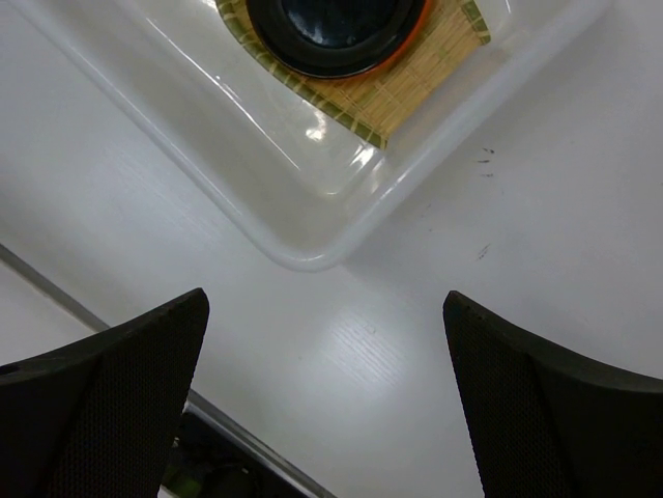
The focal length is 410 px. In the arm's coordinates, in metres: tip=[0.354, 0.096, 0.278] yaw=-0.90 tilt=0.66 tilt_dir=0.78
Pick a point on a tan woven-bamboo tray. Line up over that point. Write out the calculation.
Tan woven-bamboo tray: pixel (371, 104)
Where the gripper would land: (349, 232)
Offset right in the image ≈ 0.012 m
Offset up in the image ≈ 0.095 m
Image right, in the arm's axes = (cos(yaw), sin(yaw)) = (cos(-0.90), sin(-0.90)) = (0.622, -0.783)
Image up, in the arm's axes = (-sin(yaw), cos(yaw)) = (0.783, 0.622)
Move = offset right × image right + offset up × image up = 0.012 × (0.622, -0.783) + 0.095 × (0.783, 0.622) = (0.082, 0.050) m
Target = tip + move = (0.354, 0.096) + (0.082, 0.050) = (0.436, 0.146) m
Length of the move = √(0.082² + 0.050²) = 0.096 m
Lined up before moving (within 0.02 m)? 0.096 ≥ 0.02, so no
